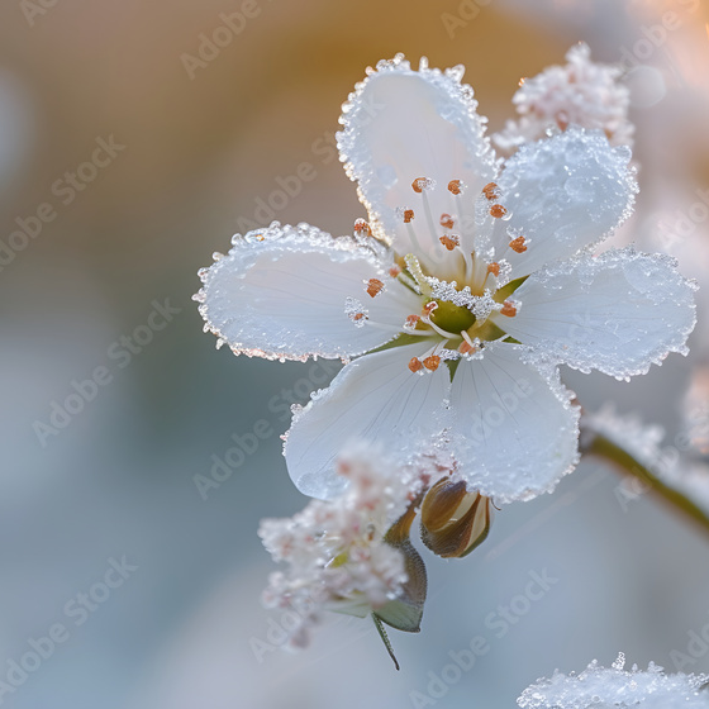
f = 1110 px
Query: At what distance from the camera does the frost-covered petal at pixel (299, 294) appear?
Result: 6 centimetres.
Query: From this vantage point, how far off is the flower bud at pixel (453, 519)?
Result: 6 centimetres.
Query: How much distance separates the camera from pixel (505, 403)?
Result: 6 centimetres.
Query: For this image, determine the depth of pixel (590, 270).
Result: 6 centimetres.
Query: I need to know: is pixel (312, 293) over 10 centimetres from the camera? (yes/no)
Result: No.
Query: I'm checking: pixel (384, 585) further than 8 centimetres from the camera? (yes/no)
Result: No.
